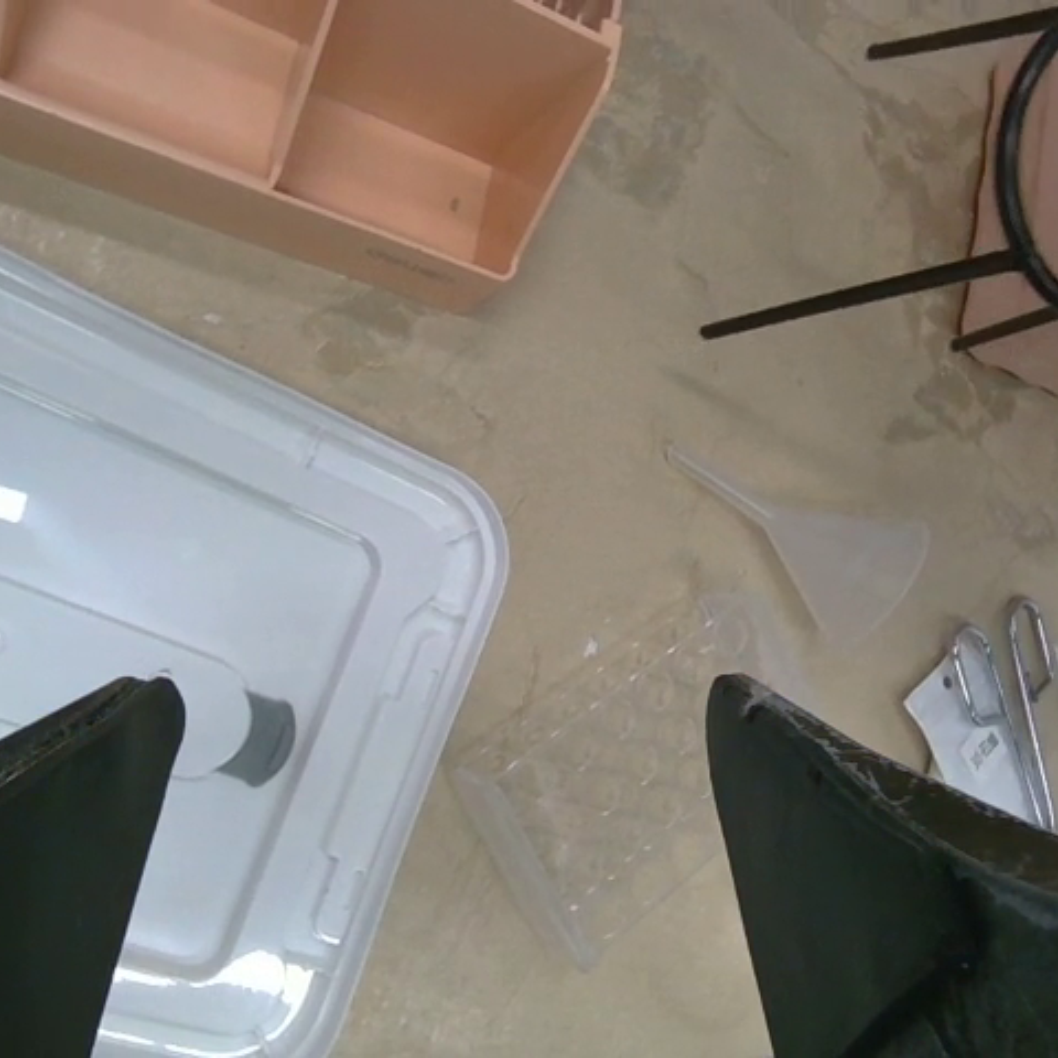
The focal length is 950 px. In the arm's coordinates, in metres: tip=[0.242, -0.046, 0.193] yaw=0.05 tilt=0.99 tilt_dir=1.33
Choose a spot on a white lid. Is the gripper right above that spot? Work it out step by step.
White lid: pixel (14, 508)
Going straight down, the gripper lands at: (238, 664)
Gap right in the image ≈ -0.069 m
Gap up in the image ≈ 0.047 m
Image right, in the arm's axes = (cos(yaw), sin(yaw)) = (cos(0.05), sin(0.05)) = (0.999, 0.050)
Image up, in the arm's axes = (-sin(yaw), cos(yaw)) = (-0.050, 0.999)
Move = gap right × image right + gap up × image up = -0.069 × (0.999, 0.050) + 0.047 × (-0.050, 0.999) = (-0.071, 0.044) m
New position = tip + move = (0.242, -0.046) + (-0.071, 0.044) = (0.171, -0.002) m
Length of the move = √((-0.071)² + 0.044²) = 0.084 m
Lined up (within 0.02 m)? 0.084 ≥ 0.02, so no
